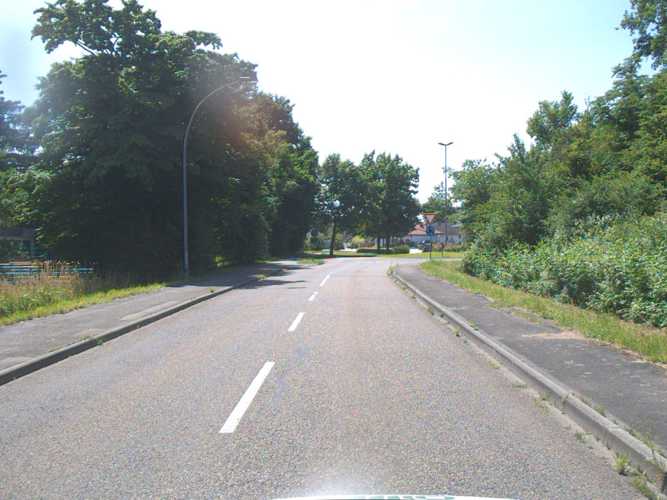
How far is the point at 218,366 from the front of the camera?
8.46 metres

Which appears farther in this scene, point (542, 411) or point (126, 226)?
point (126, 226)

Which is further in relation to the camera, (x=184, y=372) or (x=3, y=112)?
(x=3, y=112)

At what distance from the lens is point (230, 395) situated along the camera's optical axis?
6.84m

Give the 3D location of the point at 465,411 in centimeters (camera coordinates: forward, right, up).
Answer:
(613, 121, -141)

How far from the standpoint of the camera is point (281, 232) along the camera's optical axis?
2502 inches

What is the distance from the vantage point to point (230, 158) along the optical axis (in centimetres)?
3573

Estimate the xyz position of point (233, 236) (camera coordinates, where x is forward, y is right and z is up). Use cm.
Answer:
(4783, -703, 94)

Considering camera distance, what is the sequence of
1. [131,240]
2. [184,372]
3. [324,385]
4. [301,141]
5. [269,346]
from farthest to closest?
[301,141] > [131,240] > [269,346] > [184,372] > [324,385]

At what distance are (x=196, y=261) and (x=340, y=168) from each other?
39473 mm

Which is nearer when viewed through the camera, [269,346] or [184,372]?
[184,372]

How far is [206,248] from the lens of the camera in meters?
37.3

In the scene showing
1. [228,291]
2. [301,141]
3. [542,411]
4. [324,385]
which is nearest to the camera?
[542,411]

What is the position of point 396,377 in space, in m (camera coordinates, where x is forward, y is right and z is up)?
(7.62, 0.71, -1.38)

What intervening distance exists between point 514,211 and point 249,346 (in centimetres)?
2433

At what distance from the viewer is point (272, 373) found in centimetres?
789

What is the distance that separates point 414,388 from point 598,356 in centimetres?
269

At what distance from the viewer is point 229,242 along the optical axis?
158 ft

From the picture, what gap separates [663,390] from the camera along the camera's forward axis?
630cm

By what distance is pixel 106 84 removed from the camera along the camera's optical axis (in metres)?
27.4

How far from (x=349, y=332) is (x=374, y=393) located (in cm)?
457

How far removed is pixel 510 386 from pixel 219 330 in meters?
6.24

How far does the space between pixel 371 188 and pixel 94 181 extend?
159ft
